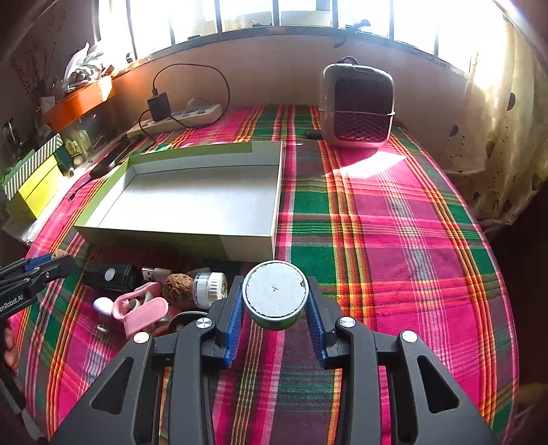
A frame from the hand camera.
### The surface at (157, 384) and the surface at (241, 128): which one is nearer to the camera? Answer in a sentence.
In the depth comparison of the surface at (157, 384) and the surface at (241, 128), the closer one is the surface at (157, 384).

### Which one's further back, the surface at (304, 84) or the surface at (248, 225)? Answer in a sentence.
Given the surface at (304, 84) and the surface at (248, 225), the farther one from the lens is the surface at (304, 84).

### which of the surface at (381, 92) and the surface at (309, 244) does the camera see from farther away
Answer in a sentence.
When the surface at (381, 92) and the surface at (309, 244) are compared by camera distance, the farther is the surface at (381, 92).

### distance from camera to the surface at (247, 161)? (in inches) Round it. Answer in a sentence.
In camera coordinates, the surface at (247, 161) has a depth of 10 inches.

